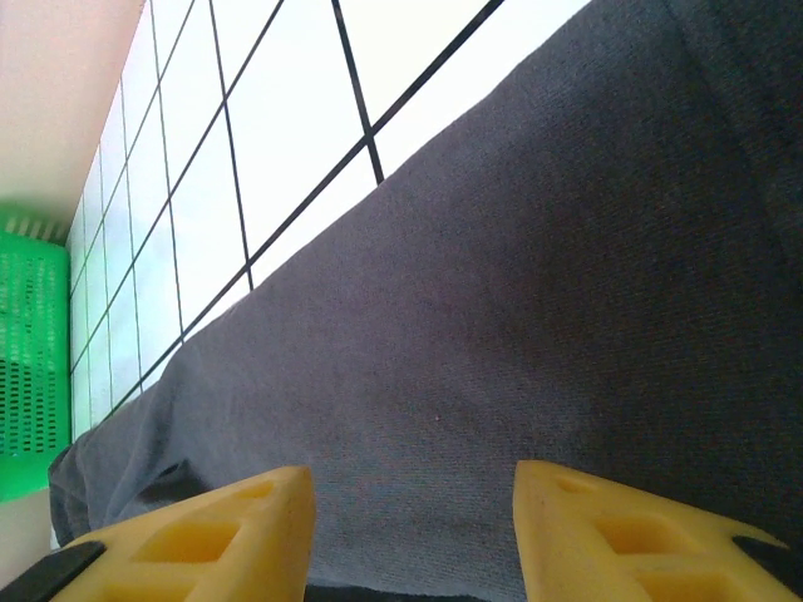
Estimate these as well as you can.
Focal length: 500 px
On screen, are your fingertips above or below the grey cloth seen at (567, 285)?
below
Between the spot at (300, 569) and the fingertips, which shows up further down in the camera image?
the spot at (300, 569)
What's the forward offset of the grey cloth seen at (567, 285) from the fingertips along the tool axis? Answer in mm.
26 mm
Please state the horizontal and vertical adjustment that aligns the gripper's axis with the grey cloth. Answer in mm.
right by 32 mm, up by 30 mm
